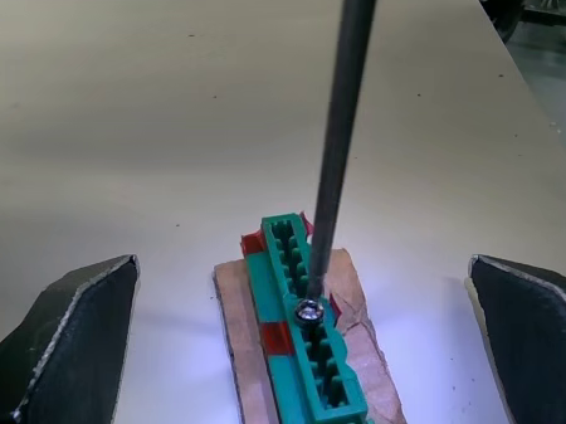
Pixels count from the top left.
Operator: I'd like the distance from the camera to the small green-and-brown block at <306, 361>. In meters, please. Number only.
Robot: 0.081
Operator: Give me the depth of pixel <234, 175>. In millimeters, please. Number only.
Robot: 134
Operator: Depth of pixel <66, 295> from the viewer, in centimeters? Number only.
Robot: 7.9
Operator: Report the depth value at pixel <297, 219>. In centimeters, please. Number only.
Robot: 10.3
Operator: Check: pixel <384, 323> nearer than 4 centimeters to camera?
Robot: no
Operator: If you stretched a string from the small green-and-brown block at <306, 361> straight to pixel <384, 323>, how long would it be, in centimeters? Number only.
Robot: 2.6
